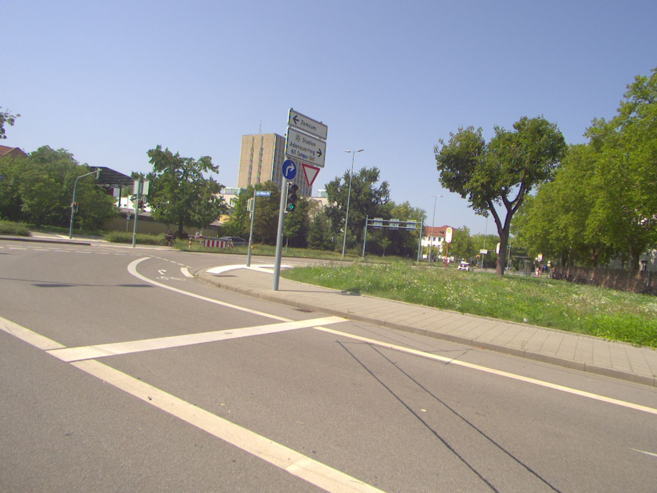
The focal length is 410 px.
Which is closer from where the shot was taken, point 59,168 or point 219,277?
point 219,277

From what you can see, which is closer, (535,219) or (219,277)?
(219,277)

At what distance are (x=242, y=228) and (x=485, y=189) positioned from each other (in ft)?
185

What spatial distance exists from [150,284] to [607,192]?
3438 centimetres

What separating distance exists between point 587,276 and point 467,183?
34.5 metres

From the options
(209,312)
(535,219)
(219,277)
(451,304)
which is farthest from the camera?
(535,219)

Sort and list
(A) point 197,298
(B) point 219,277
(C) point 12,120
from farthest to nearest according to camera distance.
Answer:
(C) point 12,120
(B) point 219,277
(A) point 197,298

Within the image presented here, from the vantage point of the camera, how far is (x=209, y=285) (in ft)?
42.4

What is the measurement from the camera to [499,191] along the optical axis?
25088mm

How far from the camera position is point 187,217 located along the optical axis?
52575 mm

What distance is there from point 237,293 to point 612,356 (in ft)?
30.8

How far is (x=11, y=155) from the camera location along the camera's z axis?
40520 mm

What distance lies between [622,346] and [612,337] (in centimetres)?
44

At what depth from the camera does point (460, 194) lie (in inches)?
1066

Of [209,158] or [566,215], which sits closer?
[566,215]

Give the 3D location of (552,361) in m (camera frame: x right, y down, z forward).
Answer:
(4.12, 2.04, 7.18)

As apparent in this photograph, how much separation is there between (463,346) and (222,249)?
89.6ft

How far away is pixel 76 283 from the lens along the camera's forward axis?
10174 mm

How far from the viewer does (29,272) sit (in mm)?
11070

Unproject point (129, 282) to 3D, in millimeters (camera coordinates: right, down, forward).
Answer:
(-5504, 963, 11561)

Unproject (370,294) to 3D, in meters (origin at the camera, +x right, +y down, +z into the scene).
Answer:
(1.38, 1.48, 12.91)

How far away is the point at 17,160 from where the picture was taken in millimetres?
39414

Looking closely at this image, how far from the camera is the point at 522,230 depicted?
5239cm
